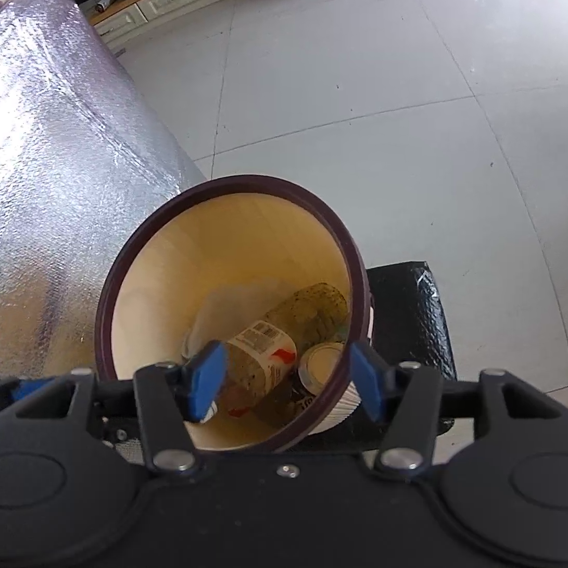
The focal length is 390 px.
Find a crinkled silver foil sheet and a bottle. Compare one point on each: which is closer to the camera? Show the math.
Crinkled silver foil sheet: at (12, 190), depth ≈ 30.1 cm
Bottle: at (263, 352), depth ≈ 37.5 cm
Comparison: 30.1 < 37.5
Closer to the camera: crinkled silver foil sheet
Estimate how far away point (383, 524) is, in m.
0.044
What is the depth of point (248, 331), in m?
0.399
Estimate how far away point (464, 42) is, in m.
1.051
